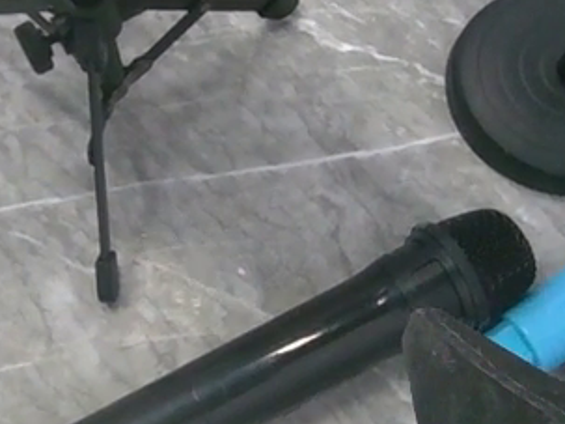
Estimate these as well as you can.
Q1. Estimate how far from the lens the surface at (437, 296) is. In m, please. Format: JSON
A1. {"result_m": 0.328}

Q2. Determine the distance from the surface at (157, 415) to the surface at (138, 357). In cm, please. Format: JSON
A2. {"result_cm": 4.4}

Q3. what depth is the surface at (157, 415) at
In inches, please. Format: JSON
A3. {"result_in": 12.4}

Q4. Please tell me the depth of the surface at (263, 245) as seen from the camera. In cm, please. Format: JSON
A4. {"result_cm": 37.5}

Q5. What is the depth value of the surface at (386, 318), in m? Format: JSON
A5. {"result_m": 0.328}

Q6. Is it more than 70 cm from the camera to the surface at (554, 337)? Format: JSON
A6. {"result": false}

